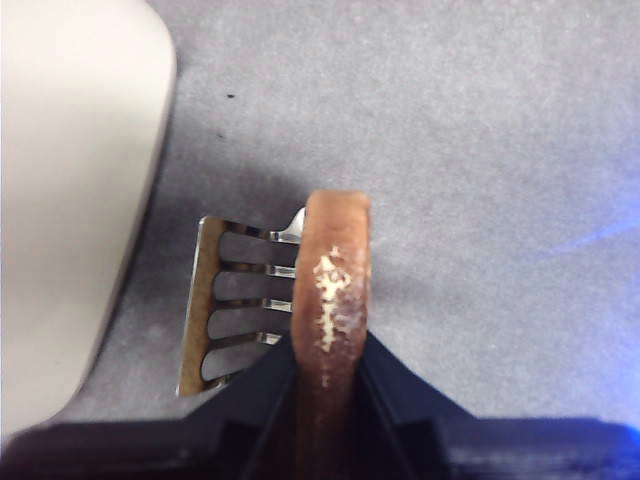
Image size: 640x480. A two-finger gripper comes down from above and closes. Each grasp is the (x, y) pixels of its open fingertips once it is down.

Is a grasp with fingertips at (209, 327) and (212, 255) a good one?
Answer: No

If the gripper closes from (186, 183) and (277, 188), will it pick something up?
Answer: No

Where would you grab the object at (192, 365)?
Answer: [[183, 302], [237, 302]]

